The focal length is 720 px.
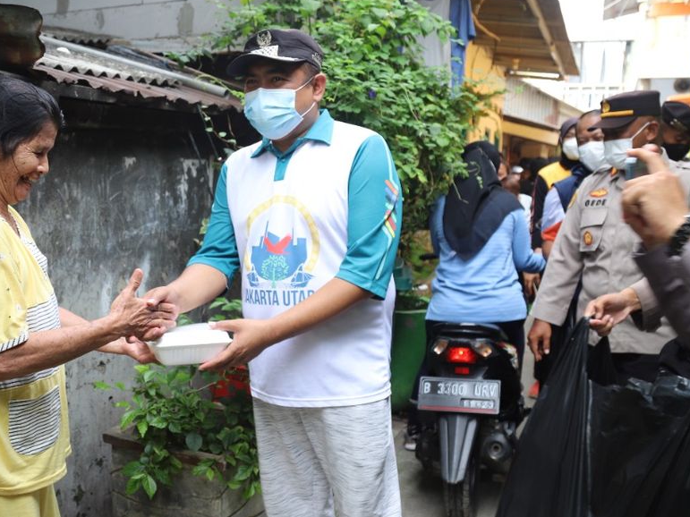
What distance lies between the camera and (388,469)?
2.57 metres

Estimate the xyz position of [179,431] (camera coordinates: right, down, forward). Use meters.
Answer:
(-0.73, 0.76, 3.12)

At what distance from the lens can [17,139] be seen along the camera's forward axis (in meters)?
2.04

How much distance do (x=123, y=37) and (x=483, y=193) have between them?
137 inches

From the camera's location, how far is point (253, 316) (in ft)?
8.39

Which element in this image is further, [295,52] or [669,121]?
[669,121]

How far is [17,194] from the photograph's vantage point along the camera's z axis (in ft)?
7.02

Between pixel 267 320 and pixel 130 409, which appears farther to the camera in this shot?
pixel 130 409

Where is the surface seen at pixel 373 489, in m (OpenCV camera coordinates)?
(0.09, 0.78, 2.45)

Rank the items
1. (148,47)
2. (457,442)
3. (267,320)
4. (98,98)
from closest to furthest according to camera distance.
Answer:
1. (267,320)
2. (98,98)
3. (457,442)
4. (148,47)

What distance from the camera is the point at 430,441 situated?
13.8ft

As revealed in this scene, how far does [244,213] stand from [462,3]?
552 centimetres

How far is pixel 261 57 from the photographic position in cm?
251

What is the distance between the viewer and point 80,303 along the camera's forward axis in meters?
3.50

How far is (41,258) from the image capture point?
227cm

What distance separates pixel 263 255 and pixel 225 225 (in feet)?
1.03

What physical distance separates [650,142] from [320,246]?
2082 mm

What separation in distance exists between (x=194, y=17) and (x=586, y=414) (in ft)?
14.9

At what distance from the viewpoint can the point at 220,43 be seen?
523 cm

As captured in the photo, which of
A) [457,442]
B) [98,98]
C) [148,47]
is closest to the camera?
[98,98]

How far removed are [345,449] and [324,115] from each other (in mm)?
1166

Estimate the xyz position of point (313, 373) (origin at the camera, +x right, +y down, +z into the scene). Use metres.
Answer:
(-0.11, 0.39, 2.43)

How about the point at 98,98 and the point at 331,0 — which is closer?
the point at 98,98
